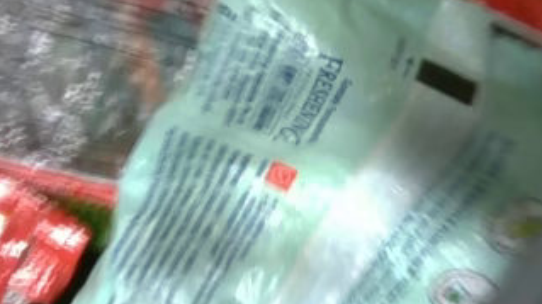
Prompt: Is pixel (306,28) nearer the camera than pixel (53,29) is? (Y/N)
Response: Y

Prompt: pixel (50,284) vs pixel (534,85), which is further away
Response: pixel (50,284)

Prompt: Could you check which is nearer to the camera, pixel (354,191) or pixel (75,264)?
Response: pixel (354,191)

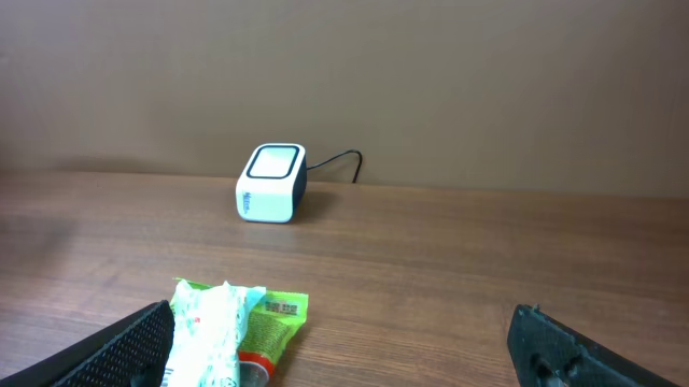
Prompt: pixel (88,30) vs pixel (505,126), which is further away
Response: pixel (88,30)

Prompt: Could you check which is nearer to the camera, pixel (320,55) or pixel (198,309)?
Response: pixel (198,309)

